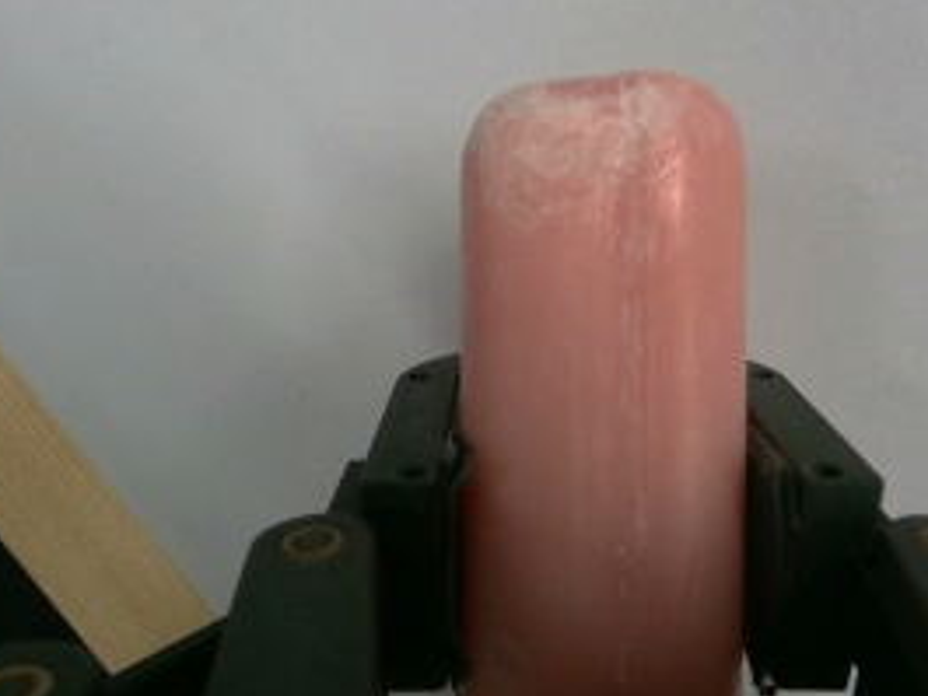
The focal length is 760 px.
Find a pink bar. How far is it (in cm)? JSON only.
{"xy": [600, 365], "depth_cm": 7.3}
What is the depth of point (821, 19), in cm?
12.8
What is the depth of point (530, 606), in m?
0.076
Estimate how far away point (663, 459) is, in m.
0.074
